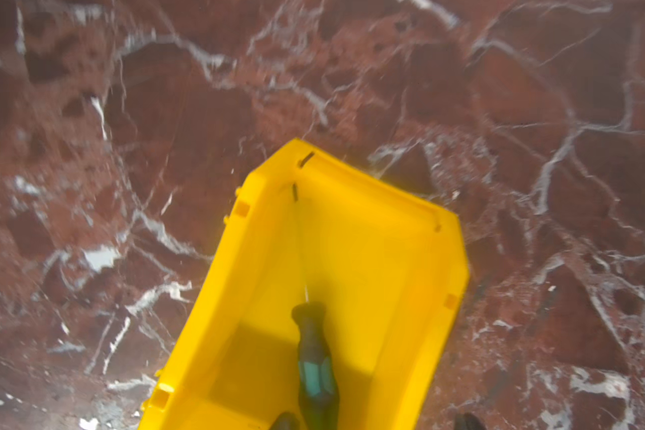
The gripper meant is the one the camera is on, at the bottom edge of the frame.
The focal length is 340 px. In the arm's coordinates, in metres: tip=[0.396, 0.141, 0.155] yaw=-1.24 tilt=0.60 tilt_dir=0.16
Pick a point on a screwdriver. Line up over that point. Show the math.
Screwdriver: pixel (315, 374)
Going straight down, the gripper lands at: (345, 337)
Error right in the picture ≈ -0.019 m
Error up in the picture ≈ -0.017 m
Picture right, in the arm's axes = (cos(yaw), sin(yaw)) = (cos(-1.24), sin(-1.24)) = (0.325, -0.946)
Picture up, in the arm's axes = (-sin(yaw), cos(yaw)) = (0.946, 0.325)
Move = error right × picture right + error up × picture up = -0.019 × (0.325, -0.946) + (-0.017) × (0.946, 0.325) = (-0.022, 0.012) m
Goal = tip + move = (0.396, 0.141) + (-0.022, 0.012) = (0.374, 0.153) m
Distance to move = √((-0.022)² + 0.012²) = 0.025 m
Lined up before moving (within 0.02 m)? 0.025 ≥ 0.02, so no
